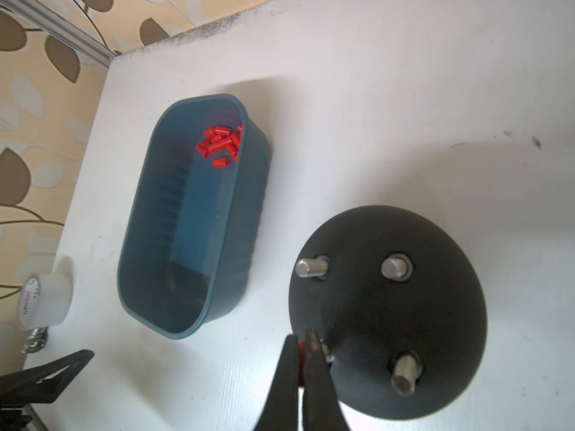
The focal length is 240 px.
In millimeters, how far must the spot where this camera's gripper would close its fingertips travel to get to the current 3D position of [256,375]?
208

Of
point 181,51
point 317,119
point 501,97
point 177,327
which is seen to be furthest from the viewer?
point 181,51

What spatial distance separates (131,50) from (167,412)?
26.95 inches

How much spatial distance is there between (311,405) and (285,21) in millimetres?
404

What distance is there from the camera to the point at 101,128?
0.560 m

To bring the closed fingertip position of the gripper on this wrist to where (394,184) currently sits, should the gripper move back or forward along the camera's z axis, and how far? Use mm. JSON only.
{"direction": "forward", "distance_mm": 131}

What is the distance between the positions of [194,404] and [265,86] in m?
0.391

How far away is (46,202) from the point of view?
1.931 ft

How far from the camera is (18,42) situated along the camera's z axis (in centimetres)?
52.3

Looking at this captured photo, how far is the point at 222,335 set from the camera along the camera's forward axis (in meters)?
0.298

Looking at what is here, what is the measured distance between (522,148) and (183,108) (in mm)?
350

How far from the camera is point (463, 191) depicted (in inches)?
7.81

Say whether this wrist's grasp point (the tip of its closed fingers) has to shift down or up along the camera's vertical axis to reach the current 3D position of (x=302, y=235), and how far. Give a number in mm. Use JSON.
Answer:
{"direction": "up", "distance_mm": 29}

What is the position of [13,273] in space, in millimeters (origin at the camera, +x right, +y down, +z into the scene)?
(-601, 119, 560)

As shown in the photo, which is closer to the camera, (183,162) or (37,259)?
(183,162)

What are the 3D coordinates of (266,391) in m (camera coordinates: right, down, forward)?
(-0.022, 0.172, 0.258)

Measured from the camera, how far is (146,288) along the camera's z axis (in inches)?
12.70

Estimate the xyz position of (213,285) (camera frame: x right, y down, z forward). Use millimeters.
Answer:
(-69, 61, 233)

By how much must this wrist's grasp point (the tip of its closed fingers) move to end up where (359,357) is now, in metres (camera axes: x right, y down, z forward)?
(0.027, 0.010, 0.012)

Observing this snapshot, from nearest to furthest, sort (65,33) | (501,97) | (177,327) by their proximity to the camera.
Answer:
(501,97) → (177,327) → (65,33)

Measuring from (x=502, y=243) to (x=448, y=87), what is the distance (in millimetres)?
138

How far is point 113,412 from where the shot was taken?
0.374 metres

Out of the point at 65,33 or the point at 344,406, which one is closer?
the point at 344,406

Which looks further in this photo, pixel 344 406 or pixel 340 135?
pixel 340 135

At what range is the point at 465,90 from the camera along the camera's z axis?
0.209m

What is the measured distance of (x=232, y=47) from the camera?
38.1cm

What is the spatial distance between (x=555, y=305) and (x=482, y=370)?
0.066 metres
